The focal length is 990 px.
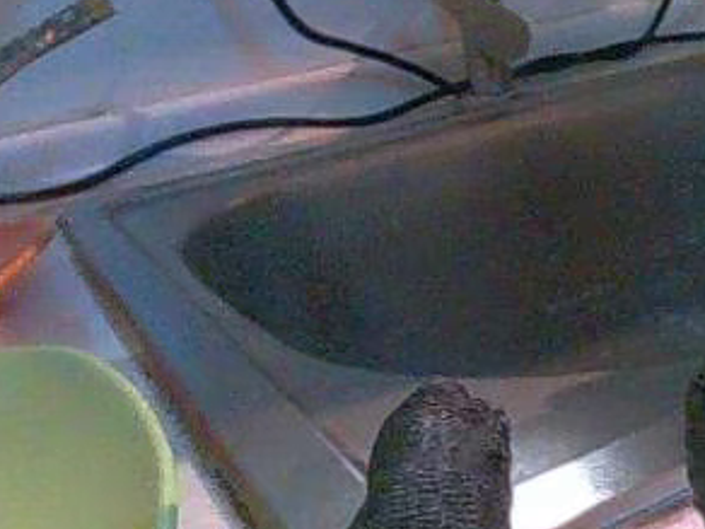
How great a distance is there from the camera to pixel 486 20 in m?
0.547

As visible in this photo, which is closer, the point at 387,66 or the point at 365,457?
the point at 365,457

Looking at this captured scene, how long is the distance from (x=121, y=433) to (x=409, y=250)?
0.352 metres

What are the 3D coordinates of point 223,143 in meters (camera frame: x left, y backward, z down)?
(0.069, -0.575, -0.066)

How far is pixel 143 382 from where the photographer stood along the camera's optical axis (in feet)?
0.861

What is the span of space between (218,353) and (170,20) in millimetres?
336

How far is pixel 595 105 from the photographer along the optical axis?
57.3 centimetres

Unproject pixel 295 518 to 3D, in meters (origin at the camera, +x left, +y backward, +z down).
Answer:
(0.009, -0.164, 0.042)

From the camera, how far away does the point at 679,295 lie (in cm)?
60.1

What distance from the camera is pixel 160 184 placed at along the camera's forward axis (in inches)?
20.09

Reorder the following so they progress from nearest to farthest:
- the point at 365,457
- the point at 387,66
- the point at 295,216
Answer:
1. the point at 365,457
2. the point at 295,216
3. the point at 387,66

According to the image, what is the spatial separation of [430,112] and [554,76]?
9.4 centimetres

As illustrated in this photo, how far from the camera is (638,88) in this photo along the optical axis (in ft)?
1.915

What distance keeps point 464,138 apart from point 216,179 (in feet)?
0.447

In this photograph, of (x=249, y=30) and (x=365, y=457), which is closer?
(x=365, y=457)

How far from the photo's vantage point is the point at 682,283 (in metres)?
0.600

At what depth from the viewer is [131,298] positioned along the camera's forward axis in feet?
1.082

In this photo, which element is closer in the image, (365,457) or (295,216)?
(365,457)

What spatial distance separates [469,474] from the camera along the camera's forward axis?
84 mm

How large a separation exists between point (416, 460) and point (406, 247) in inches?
17.63

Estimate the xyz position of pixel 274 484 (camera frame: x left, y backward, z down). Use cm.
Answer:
(1.4, -17.7, 3.9)

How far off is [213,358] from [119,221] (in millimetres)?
224

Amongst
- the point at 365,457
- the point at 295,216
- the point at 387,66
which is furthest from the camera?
the point at 387,66
